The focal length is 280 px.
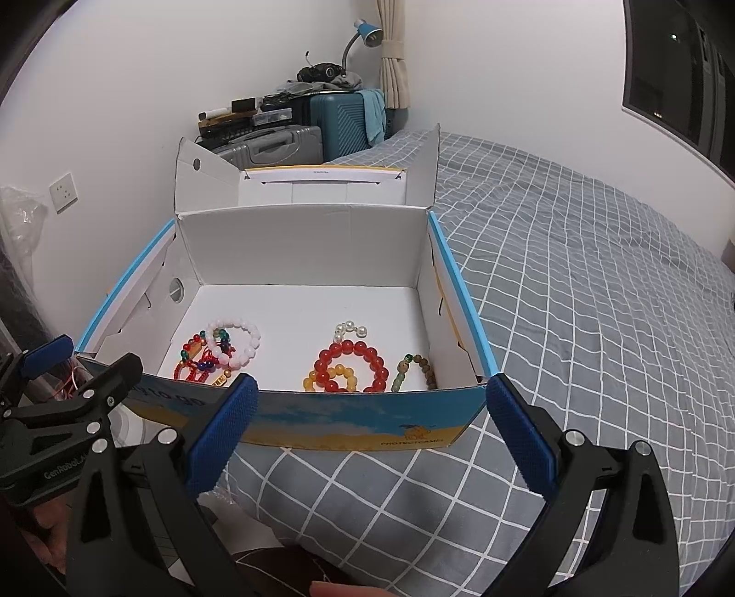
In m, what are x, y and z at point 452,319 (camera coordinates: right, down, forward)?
(0.065, 0.017, 0.233)

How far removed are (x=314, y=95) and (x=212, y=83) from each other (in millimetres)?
391

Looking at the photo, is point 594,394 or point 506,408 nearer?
point 506,408

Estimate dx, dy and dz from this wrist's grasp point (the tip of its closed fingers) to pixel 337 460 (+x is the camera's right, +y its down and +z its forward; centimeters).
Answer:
(-3.4, 10.4, 8.7)

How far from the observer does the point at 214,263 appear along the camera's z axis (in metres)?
0.354

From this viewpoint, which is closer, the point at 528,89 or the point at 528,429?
the point at 528,429

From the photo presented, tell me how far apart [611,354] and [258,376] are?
46.5 cm

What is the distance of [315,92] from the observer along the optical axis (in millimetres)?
837

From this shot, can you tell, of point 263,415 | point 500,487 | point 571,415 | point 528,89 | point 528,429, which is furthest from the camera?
point 528,89

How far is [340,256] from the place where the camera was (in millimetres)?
358

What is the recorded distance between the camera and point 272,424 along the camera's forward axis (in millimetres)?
181

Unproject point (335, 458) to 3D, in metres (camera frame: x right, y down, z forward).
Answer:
(-0.035, 0.138, 0.218)

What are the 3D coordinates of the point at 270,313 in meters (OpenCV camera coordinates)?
(-0.133, 0.019, 0.343)

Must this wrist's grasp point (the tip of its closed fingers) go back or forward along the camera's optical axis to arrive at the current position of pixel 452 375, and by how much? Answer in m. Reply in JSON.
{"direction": "forward", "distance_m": 0.099}

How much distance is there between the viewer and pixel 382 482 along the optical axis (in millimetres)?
203

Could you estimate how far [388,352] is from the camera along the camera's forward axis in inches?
12.20

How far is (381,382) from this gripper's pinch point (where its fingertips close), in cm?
15.0

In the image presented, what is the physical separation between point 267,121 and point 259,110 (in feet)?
0.268

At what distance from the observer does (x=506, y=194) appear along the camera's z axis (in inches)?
29.51

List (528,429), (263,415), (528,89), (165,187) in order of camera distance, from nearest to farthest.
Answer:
(528,429), (263,415), (165,187), (528,89)

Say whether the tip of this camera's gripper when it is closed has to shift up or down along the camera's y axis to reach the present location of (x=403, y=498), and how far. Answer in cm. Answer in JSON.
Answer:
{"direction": "down", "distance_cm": 12.7}

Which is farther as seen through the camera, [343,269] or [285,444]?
[343,269]

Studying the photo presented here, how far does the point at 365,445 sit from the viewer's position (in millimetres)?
213

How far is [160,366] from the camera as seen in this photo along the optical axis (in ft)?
0.874

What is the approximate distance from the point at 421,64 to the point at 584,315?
1243mm

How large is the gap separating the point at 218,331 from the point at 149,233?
75.1 cm

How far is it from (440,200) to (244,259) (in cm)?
50.7
